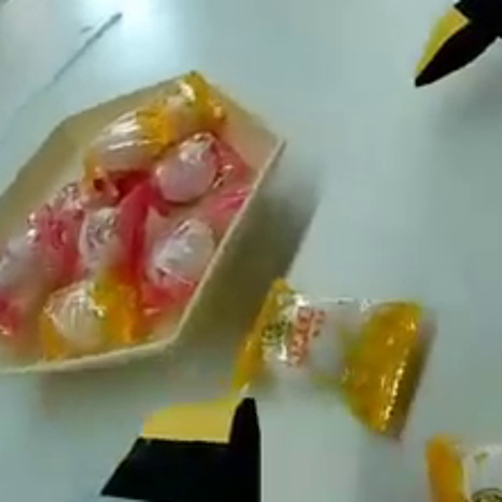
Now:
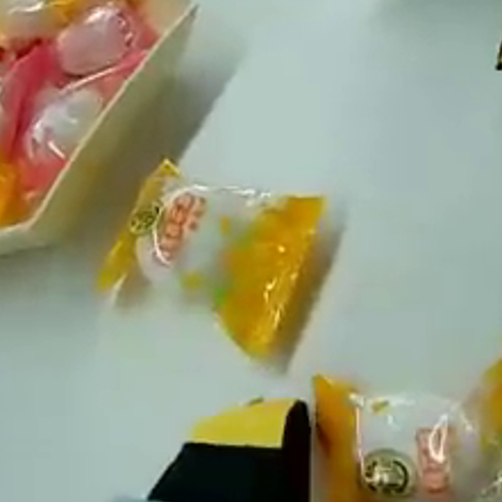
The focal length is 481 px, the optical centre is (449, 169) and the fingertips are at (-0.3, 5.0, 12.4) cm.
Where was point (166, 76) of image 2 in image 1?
[261, 201]
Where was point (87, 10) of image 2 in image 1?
[178, 144]
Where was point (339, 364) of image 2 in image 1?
[445, 428]
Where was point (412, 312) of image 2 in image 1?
[498, 382]
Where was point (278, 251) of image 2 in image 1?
[387, 348]
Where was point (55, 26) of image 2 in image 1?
[150, 159]
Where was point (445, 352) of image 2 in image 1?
out of view
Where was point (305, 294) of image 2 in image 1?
[411, 378]
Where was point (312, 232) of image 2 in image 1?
[412, 332]
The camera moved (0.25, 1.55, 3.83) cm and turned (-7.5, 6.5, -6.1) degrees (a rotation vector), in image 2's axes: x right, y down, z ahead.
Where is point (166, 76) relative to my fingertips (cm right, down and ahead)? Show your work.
Match in image 1: (261, 201)
Lens distortion: too large to triangulate
Estimated depth ≈ 17.6 cm
Right of the camera ≈ -12.0 cm
Down from the camera ≈ -4.0 cm
From the fingertips = (right, down, depth) − fingertips = (-12.0, -4.0, 17.6) − (-0.3, 5.0, 12.4) = (-11.7, -9.0, 5.2) cm
If I closed now, would that point be between the fingertips? no
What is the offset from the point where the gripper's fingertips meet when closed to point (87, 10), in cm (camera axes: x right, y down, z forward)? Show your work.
Match in image 1: (178, 144)
Lens distortion: too large to triangulate
Estimated depth ≈ 16.9 cm
Right of the camera ≈ -17.0 cm
Down from the camera ≈ -7.5 cm
From the fingertips = (right, down, depth) − fingertips = (-17.0, -7.5, 16.9) − (-0.3, 5.0, 12.4) = (-16.7, -12.5, 4.5) cm
If I closed now, would that point be between the fingertips? no
